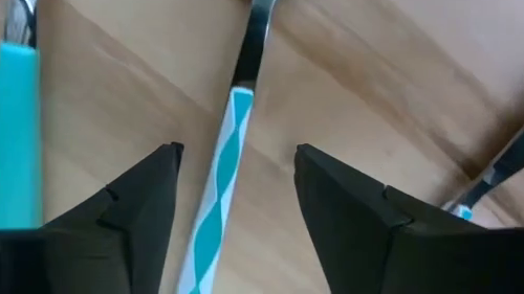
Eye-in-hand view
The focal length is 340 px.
Using the camera on the wrist, should the hand be nudged up or down to point right at the striped spoon at (239, 116)?
Answer: To point straight at the striped spoon at (239, 116), the robot's hand shifts in its camera picture up.
